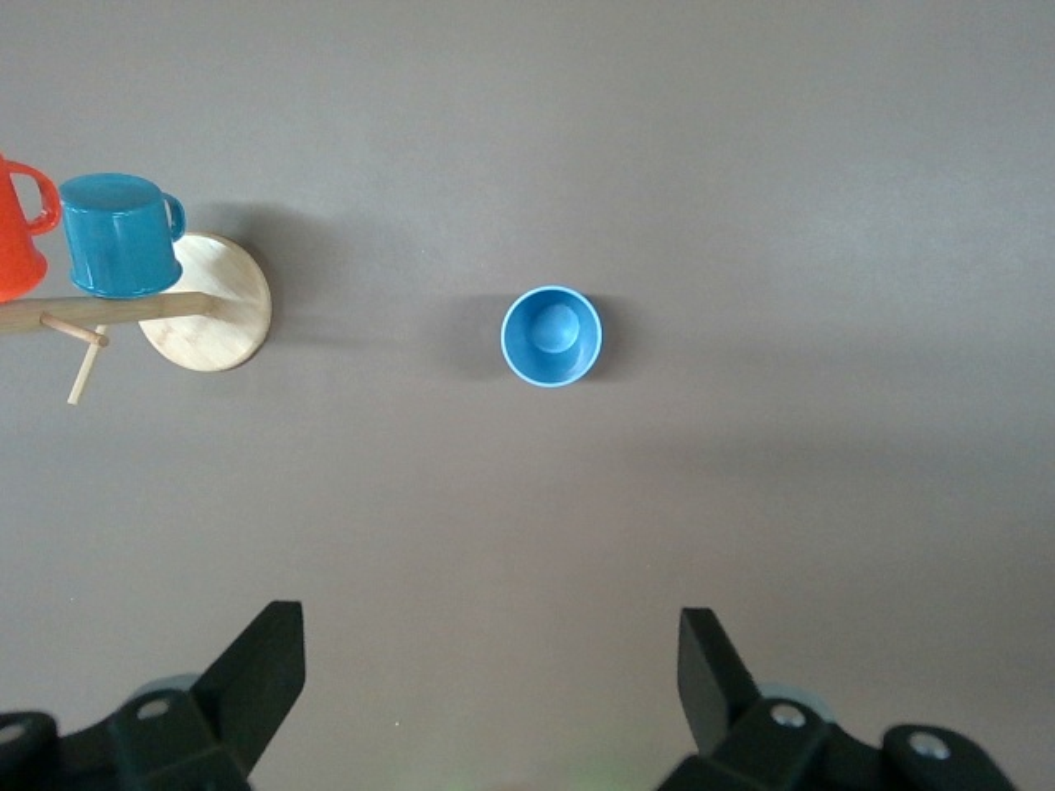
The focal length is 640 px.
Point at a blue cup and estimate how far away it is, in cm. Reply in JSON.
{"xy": [122, 223], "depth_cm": 44.1}
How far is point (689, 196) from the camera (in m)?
0.57
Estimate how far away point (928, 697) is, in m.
0.65
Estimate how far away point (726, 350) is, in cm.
59.5
